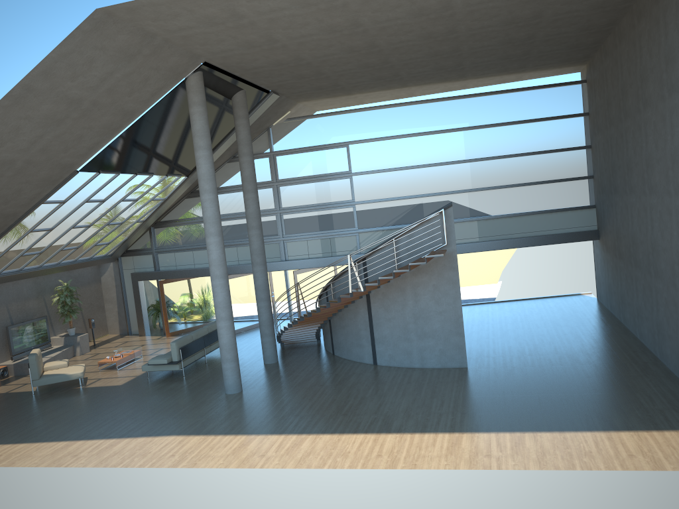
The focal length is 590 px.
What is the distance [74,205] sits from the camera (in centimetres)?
1482

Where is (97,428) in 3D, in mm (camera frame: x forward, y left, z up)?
(11555, 4749, -3420)

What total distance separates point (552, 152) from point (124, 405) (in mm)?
13587

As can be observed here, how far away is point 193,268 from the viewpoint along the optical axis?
19.9 metres

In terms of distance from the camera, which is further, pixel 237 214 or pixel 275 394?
pixel 237 214

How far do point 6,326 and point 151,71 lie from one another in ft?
34.3

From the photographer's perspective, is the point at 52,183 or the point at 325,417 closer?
the point at 325,417

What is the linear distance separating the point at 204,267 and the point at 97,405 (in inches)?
288

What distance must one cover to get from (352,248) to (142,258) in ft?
25.5

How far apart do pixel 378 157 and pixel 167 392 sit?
9237 mm

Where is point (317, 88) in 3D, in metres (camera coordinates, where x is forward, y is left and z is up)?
(16.32, 0.60, 4.61)

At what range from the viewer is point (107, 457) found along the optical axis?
10.0 meters

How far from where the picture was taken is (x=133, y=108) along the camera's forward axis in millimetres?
12196

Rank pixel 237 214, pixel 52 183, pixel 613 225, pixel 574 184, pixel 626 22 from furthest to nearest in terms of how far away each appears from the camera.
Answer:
pixel 237 214 > pixel 574 184 > pixel 613 225 > pixel 52 183 > pixel 626 22

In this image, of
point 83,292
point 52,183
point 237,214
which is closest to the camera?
point 52,183

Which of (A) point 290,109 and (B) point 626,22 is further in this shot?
(A) point 290,109

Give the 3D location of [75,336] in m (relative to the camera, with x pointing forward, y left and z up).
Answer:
(18.89, 8.49, -2.63)

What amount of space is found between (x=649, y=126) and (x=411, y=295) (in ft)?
19.0

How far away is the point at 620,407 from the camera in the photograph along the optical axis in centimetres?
973

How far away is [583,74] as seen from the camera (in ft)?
58.0

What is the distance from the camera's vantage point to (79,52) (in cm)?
947

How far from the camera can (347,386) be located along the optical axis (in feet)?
41.0

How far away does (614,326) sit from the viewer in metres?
15.0
